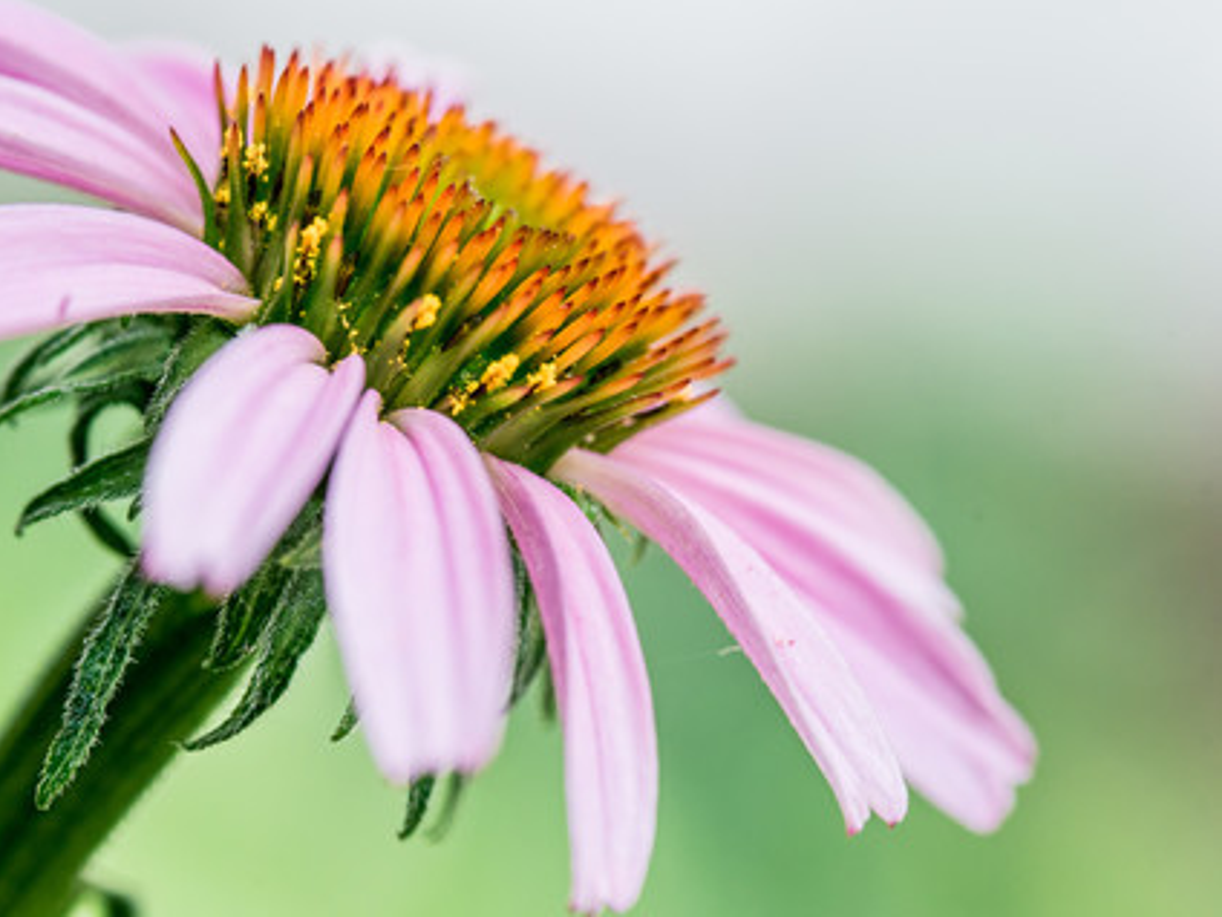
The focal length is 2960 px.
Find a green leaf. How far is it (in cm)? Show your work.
Position in the image: (96, 681)
Endpoints: (41, 808), (139, 578)
Size in pixels = √((139 - 41)² + (808 - 578)²) = 250 px
Actual size ≈ 1.3 cm
Depth = focal length × actual size / size in pixels = 2960 × 1.3 / 250 = 15.4 cm
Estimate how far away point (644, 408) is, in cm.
18.4
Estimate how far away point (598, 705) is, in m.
0.153
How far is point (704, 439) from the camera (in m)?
0.206
